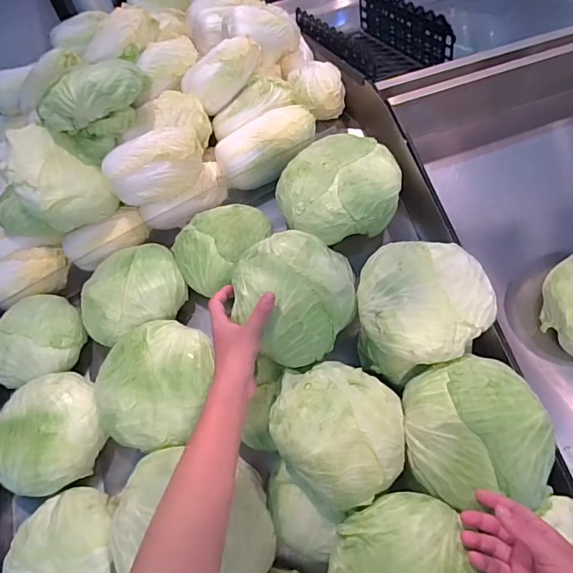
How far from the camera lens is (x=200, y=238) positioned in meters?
0.791

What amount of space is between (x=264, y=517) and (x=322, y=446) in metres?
0.142

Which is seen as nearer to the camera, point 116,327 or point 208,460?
point 208,460

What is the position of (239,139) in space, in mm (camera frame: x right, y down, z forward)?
(-87, -272, 832)

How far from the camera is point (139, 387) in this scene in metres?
0.688

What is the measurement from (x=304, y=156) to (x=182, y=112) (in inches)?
9.61

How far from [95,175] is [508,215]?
76.1 cm

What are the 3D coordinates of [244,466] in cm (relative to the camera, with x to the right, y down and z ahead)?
(-5.9, 25.6, 64.2)

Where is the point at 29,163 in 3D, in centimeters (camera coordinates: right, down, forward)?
(-44.0, -21.0, 77.1)

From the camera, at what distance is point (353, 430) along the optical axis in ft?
1.896

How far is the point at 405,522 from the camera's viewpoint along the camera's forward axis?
0.537 meters

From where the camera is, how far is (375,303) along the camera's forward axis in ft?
2.086

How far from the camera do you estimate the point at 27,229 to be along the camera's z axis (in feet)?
2.845

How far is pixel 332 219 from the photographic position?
72.0 cm

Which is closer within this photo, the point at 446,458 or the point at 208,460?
the point at 208,460

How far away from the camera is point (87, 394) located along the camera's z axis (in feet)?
2.427

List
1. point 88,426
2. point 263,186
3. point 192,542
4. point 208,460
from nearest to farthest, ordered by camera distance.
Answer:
point 192,542 < point 208,460 < point 88,426 < point 263,186

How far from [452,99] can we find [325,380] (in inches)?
25.61

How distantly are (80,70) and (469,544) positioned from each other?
0.876m

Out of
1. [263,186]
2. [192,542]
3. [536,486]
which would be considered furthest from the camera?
[263,186]

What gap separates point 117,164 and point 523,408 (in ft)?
2.381

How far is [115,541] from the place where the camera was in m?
0.613

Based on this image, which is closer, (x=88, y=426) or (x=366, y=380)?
(x=366, y=380)
